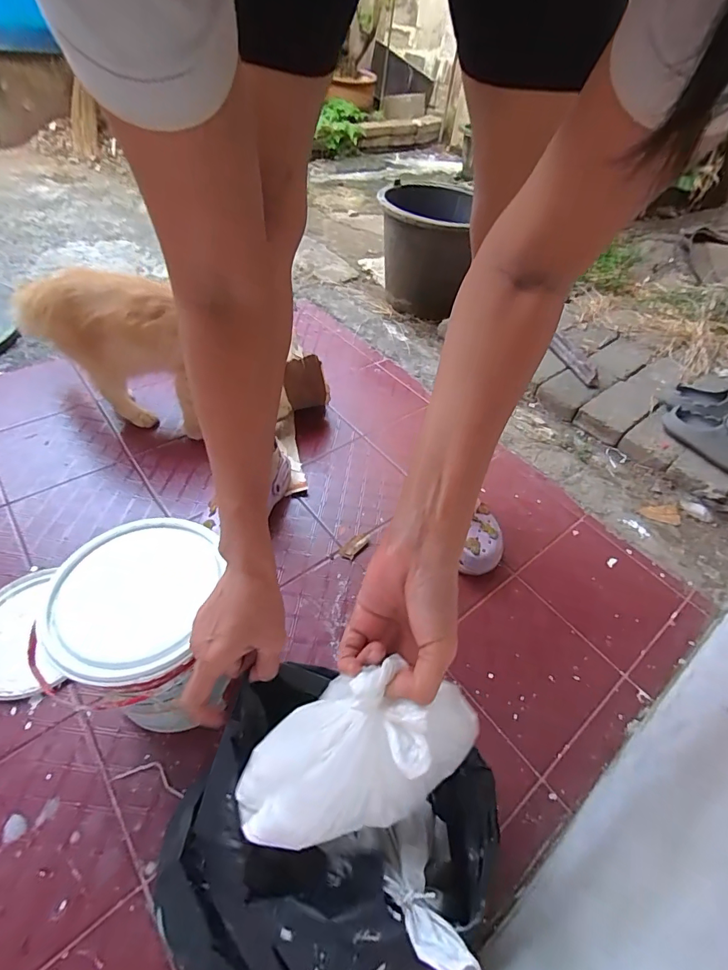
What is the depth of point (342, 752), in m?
0.279
